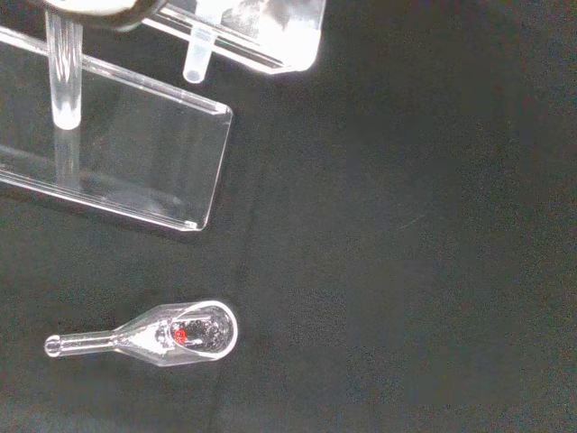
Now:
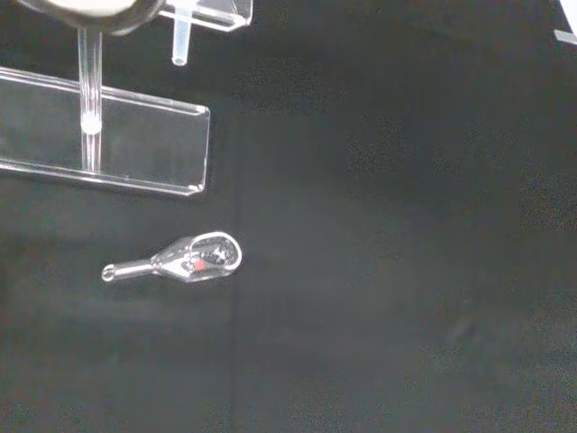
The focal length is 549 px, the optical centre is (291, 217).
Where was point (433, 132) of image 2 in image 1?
[513, 172]
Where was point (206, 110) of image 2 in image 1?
[227, 111]
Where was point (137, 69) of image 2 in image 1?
[145, 35]
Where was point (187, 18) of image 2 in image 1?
[207, 44]
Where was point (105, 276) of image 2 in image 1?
[48, 349]
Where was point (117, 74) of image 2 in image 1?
[116, 40]
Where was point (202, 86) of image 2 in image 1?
[228, 71]
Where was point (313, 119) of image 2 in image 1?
[365, 137]
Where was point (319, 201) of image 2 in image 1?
[353, 257]
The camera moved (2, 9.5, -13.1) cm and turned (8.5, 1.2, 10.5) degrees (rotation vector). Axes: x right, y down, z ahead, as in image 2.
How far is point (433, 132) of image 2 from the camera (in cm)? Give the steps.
Match in image 1: (513, 172)
Lens distortion: small
With the camera's turn undone = (513, 172) rotated by (-8.5, -1.2, -10.5) degrees = (494, 215)
Shift in y = 215 - 132 = 83 px
Pixels from centre = 215 - 217 = -2 px
Depth = (focal length · move down - pixels from centre · move ahead) / shift = (549 · 9.5 - (-2) · (-13.1)) / 83 = (5215.5 - 26.2) / 83 = 5189.3 / 83 = 62.5 cm
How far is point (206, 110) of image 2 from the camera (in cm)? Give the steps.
Match in image 1: (227, 111)
Lens distortion: small
With the camera's turn undone = (227, 111) rotated by (-8.5, -1.2, -10.5) degrees = (206, 207)
Shift in y = 207 - 110 = 97 px
Pixels from centre = 207 - 217 = -10 px
Depth = (focal length · move down - pixels from centre · move ahead) / shift = (549 · 9.5 - (-10) · (-13.1)) / 97 = (5215.5 - 131) / 97 = 5084.5 / 97 = 52.4 cm
